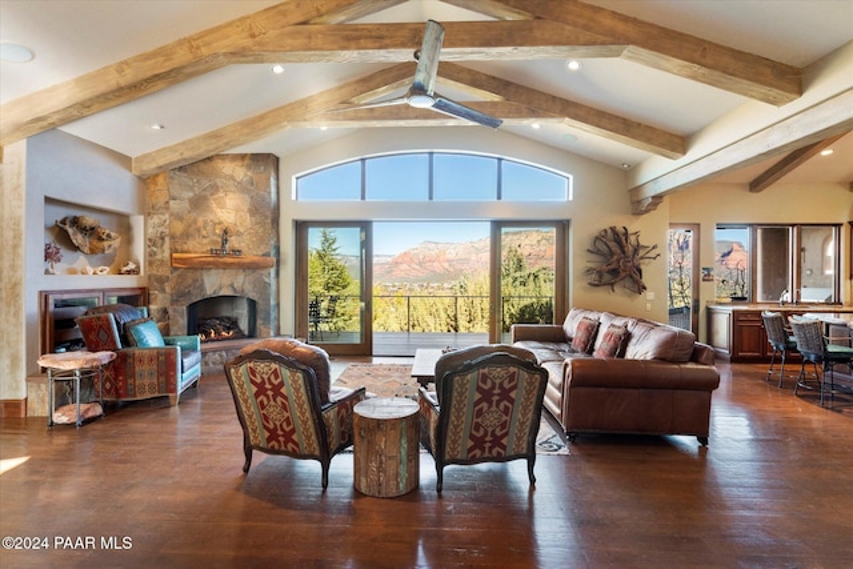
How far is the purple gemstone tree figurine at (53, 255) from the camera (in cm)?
458.6
